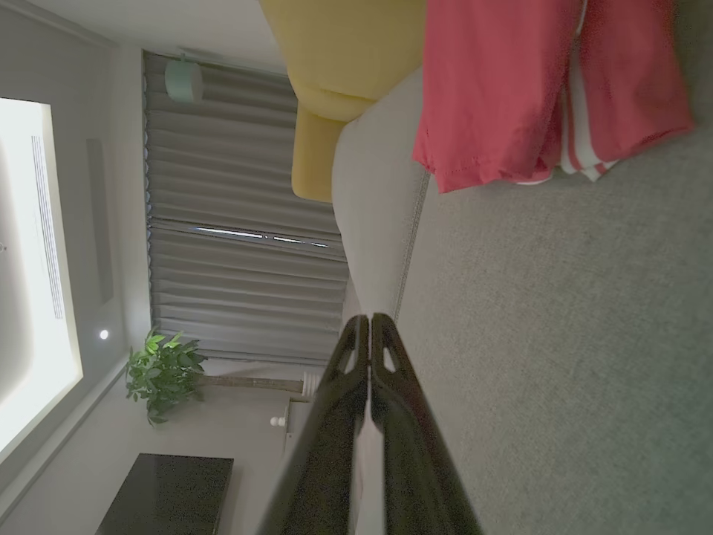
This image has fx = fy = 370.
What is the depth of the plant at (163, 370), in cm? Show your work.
Physical size ~ 65.4 cm
Edges: (144, 340), (182, 401)
Apparent size = sqrt((182 - 144)**2 + (401 - 340)**2) = 72 px
Depth = focal length * physical size / apparent size = 370 * 65.4 / 72 = 336.1 cm
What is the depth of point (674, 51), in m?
0.113
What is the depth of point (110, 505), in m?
2.360
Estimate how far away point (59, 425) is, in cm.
288.5
